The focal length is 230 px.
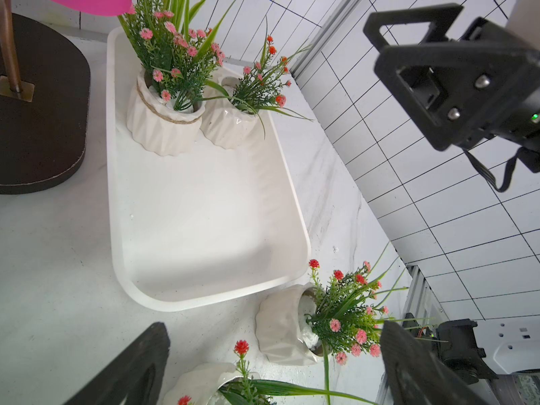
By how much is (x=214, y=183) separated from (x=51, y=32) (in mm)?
271

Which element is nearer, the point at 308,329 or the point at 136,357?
the point at 136,357

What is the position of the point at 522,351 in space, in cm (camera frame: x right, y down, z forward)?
(38.7, 21.5, 34.9)

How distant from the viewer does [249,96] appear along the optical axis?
0.36m

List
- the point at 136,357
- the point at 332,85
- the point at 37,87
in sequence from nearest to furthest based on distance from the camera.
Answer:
the point at 136,357, the point at 37,87, the point at 332,85

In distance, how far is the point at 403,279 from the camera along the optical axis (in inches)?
24.75

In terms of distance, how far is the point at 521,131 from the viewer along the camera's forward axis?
0.584 ft

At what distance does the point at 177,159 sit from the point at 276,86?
18.2cm

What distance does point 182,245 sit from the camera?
0.30m

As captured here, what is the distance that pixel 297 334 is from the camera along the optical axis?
0.858 feet

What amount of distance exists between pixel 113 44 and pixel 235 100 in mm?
162

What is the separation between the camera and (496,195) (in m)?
0.55

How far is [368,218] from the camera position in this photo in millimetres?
654

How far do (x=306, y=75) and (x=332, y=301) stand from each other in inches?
28.64

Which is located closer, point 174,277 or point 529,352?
point 174,277

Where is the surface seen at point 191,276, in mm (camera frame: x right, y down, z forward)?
(-99, 89, 287)

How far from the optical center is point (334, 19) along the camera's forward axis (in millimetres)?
663

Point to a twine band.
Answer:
[167,119]
